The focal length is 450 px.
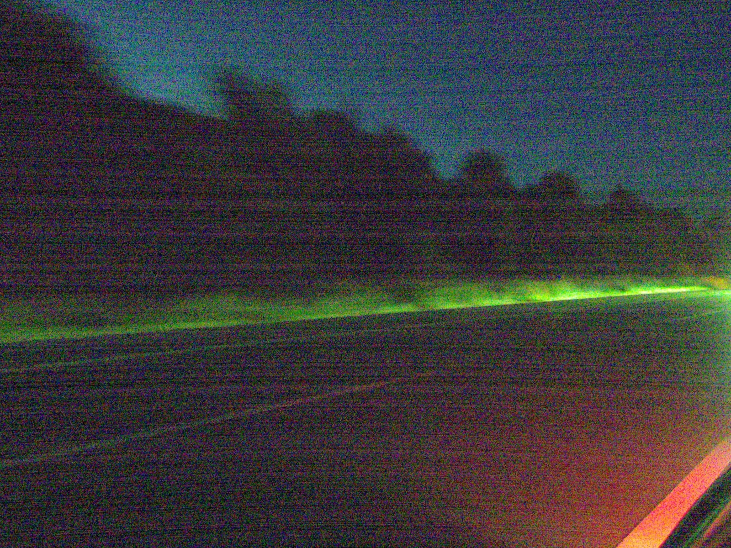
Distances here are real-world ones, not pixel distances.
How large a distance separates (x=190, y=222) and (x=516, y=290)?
603 inches

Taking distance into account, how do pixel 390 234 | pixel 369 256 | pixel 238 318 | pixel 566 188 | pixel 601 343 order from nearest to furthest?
1. pixel 601 343
2. pixel 238 318
3. pixel 369 256
4. pixel 390 234
5. pixel 566 188

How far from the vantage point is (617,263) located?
1619 inches

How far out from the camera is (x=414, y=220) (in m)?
26.0

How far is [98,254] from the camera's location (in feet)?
43.6

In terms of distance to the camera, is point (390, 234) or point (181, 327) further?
point (390, 234)

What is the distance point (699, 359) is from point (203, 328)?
33.1 feet

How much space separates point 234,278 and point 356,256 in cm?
650

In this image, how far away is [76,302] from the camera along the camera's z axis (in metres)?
10.9

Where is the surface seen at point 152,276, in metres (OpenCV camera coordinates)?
(-6.61, 0.09, 13.89)

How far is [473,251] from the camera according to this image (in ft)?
93.4

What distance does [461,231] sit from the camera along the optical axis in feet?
101

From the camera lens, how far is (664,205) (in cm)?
6547

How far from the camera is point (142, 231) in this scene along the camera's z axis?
1392cm

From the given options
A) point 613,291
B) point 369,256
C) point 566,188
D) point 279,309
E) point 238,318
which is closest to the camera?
point 238,318

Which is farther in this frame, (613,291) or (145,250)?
(613,291)

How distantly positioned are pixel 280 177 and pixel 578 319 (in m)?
13.0

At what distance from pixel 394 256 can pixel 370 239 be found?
2.85m

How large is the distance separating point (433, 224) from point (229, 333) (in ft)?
68.9

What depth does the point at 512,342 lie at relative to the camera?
9373 mm

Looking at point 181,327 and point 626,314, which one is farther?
point 626,314

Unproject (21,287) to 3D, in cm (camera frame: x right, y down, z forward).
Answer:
(-871, 33, 1124)

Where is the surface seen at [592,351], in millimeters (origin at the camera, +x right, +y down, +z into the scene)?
(4206, 1385, 8553)
